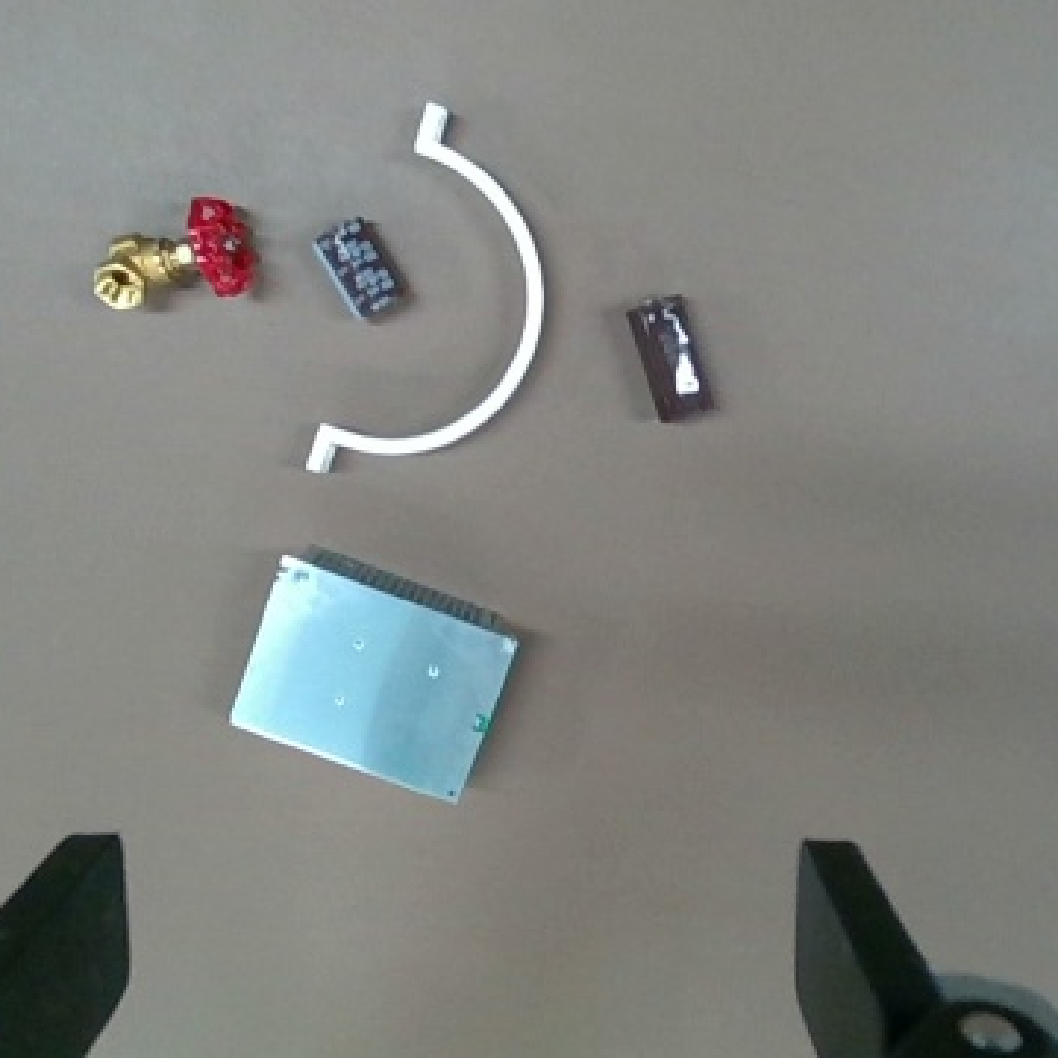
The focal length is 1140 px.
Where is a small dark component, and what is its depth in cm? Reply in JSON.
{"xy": [662, 333], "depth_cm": 58.2}
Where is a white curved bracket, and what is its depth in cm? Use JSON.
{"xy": [427, 148], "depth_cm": 56.9}
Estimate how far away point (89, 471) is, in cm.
62.2
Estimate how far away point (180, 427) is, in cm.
61.7
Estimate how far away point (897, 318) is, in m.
0.60
